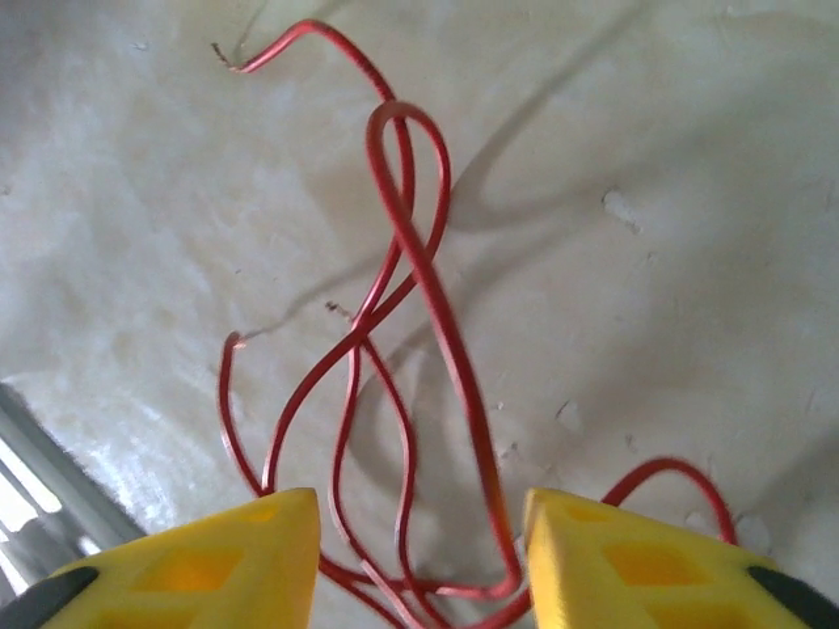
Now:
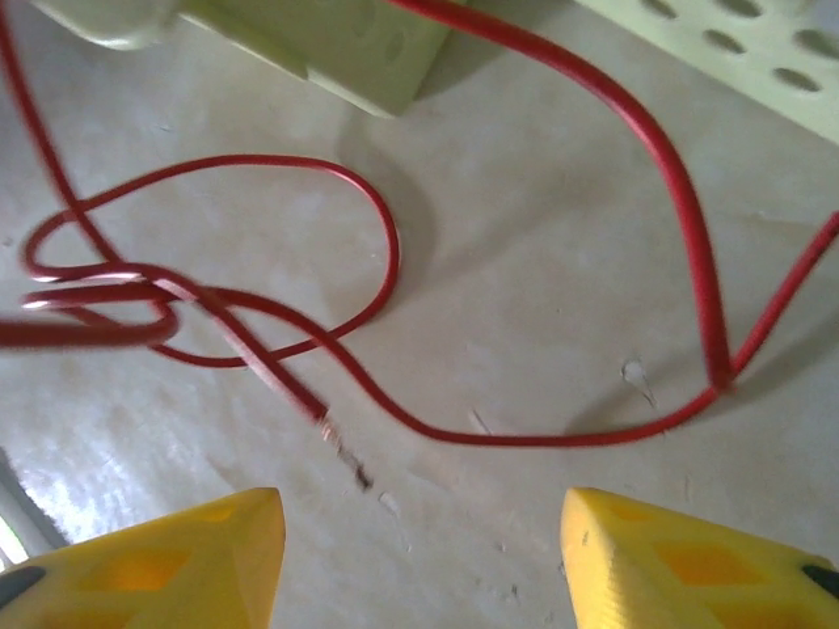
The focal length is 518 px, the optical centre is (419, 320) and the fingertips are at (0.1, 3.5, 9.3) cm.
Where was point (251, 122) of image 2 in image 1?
[221, 23]
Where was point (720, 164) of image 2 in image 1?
out of view
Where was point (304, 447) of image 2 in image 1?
[299, 338]
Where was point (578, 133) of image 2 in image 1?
out of view
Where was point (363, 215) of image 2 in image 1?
[337, 94]
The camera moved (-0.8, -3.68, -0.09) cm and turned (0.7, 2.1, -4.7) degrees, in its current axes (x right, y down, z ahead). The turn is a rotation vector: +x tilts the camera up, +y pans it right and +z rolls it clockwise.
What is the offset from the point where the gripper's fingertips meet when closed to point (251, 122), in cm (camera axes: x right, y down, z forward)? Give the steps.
Match in image 1: (221, 23)
Lens distortion: small
Corrected for the turn = (221, 23) rotated by (-0.7, -2.1, 4.7) degrees = (226, 11)
Disparity in y = 11 − 122 = -111 px
Pixels from centre = 11 − 320 = -309 px
Depth = (focal length × move down − pixels from centre × move ahead) / disparity = (518 × (-3.68) − (-309) × (-0.09)) / (-111) = (-1906.24 − 27.81) / (-111) = -1934.05 / (-111) = 17.4 cm
Right of the camera = (x − centre x) × depth / focal length = (251 − 419) × 17.4 / 518 = -5.6 cm
Down from the camera = (y − centre y) × depth / focal length = (122 − 320) × 17.4 / 518 = -6.7 cm
Offset = (right, down, depth) − fingertips = (-5.6, -6.7, 17.4) − (0.1, 3.5, 9.3) = (-5.7, -10.2, 8.1) cm
Between the fingers? no
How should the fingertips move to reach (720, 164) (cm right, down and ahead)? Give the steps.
Match in image 1: out of view, so can't triangulate
Depth ≈ 11.7 cm
Right of the camera = (x − centre x) × depth / focal length = (720 − 419) × 11.7 / 518 = 6.8 cm
Down from the camera = (y − centre y) × depth / focal length = (164 − 320) × 11.7 / 518 = -3.5 cm
Offset = (right, down, depth) − fingertips = (6.8, -3.5, 11.7) − (0.1, 3.5, 9.3) = (6.7, -7.0, 2.4) cm
Between the fingers? no
